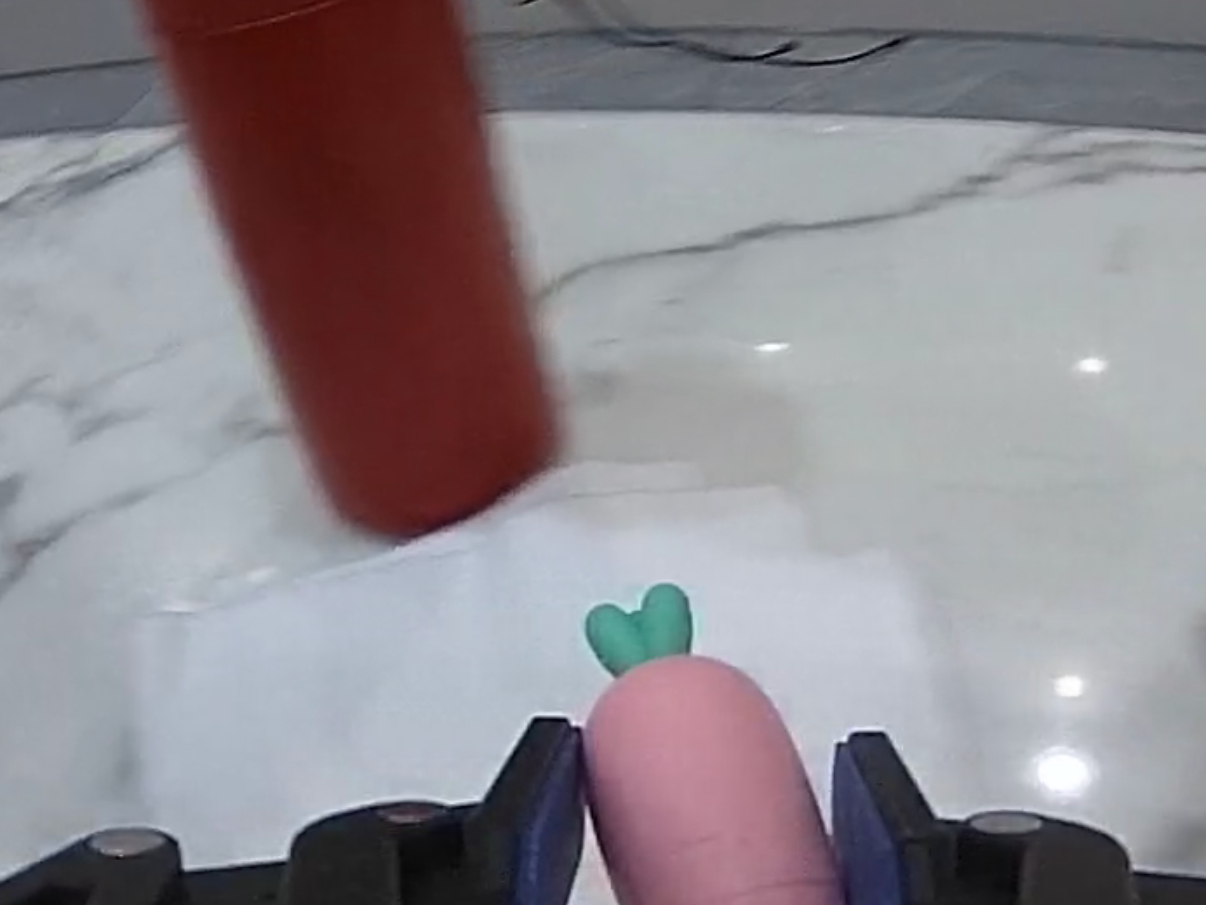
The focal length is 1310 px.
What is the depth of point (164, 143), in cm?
48.9
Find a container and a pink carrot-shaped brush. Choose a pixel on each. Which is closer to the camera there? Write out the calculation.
Container: pixel (338, 129), depth ≈ 23.0 cm
Pink carrot-shaped brush: pixel (721, 860), depth ≈ 12.7 cm
Depths: 12.7 < 23.0
Closer: pink carrot-shaped brush
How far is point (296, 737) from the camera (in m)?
0.25
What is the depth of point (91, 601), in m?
0.29
